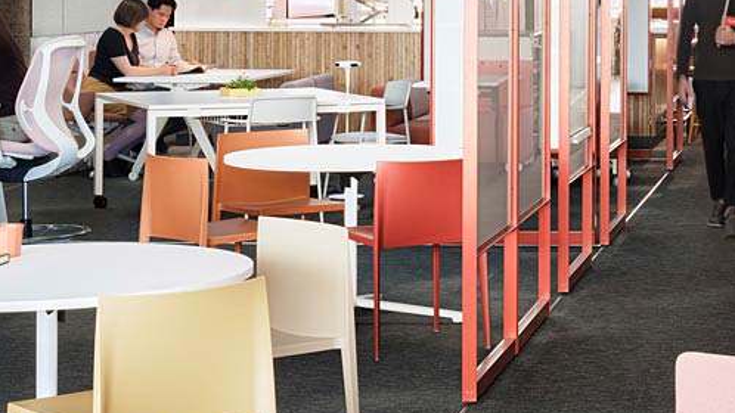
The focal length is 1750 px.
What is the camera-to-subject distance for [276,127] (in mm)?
11090

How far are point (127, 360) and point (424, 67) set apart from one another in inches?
366

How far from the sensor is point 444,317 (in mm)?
7893

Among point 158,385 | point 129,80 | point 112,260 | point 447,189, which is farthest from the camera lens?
point 129,80

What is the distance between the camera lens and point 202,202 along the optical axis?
6.74m

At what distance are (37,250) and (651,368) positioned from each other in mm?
2806

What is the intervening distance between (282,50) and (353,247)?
27.7ft

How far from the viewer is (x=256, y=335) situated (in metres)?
4.03

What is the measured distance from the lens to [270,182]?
793 cm

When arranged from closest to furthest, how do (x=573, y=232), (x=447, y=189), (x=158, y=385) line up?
1. (x=158, y=385)
2. (x=447, y=189)
3. (x=573, y=232)

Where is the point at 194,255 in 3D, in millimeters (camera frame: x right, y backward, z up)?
(-467, -4763, -133)

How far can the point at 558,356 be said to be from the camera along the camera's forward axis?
7081 millimetres

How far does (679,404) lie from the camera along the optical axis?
3.11 metres

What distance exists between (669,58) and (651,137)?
7.51 feet

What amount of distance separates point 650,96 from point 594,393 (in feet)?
29.7

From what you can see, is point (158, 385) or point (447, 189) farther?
point (447, 189)

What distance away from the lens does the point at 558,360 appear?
6.99 metres

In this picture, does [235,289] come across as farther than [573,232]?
No

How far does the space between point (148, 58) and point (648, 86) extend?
4282mm

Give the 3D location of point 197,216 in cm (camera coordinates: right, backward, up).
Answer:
(-65, -676, -4)

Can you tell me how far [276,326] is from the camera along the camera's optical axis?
509 cm

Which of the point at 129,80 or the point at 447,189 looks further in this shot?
the point at 129,80

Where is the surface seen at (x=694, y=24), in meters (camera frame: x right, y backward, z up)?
(1.99, -10.53, 1.11)
